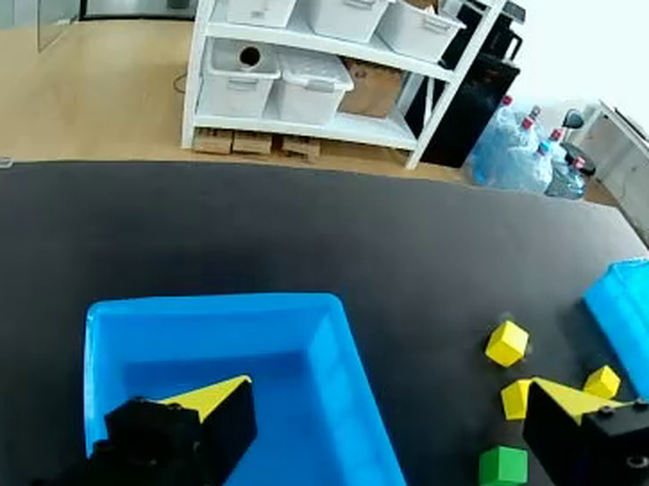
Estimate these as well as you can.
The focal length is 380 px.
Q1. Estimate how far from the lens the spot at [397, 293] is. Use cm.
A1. 36cm.

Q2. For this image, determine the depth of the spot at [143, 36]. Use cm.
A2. 216cm.

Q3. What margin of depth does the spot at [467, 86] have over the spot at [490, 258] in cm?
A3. 116cm.

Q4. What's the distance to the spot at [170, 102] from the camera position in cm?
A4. 171cm.

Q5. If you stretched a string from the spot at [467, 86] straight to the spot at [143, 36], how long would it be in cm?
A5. 218cm.

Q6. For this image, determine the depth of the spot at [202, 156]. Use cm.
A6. 151cm.

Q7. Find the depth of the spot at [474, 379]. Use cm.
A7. 32cm.

